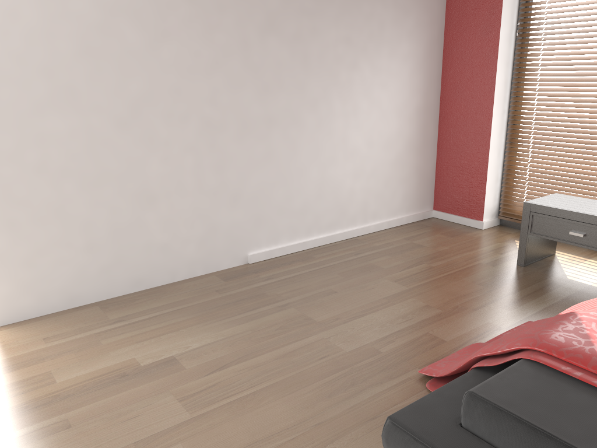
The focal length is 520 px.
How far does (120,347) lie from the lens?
7.85ft

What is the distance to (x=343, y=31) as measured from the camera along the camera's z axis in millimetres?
3523

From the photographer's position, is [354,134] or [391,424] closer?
[391,424]

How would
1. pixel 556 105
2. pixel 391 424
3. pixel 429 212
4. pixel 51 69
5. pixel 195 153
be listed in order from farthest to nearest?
pixel 429 212, pixel 556 105, pixel 195 153, pixel 51 69, pixel 391 424

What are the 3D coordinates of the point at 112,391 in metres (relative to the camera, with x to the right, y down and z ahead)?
(-0.74, 0.67, 2.06)

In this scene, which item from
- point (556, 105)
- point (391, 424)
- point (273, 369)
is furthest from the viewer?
point (556, 105)

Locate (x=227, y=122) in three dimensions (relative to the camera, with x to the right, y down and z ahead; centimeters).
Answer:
(-43, -62, 314)

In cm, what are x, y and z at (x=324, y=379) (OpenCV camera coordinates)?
(11, 64, 213)

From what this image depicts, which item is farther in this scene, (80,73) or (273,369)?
(80,73)

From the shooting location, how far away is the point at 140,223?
2.95 meters

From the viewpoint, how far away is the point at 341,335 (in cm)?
248

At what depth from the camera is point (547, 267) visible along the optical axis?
3.33m

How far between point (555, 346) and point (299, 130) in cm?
224

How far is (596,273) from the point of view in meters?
3.21

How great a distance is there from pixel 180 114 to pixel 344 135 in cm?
128

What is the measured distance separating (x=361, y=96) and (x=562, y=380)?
103 inches

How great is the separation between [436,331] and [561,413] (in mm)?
1112

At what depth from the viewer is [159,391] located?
2059mm

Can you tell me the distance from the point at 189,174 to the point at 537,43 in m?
2.67

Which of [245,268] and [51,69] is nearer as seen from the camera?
[51,69]

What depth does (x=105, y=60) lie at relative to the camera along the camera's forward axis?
2.65 metres

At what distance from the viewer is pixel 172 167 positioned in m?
2.99

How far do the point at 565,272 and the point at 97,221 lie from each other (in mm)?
2811
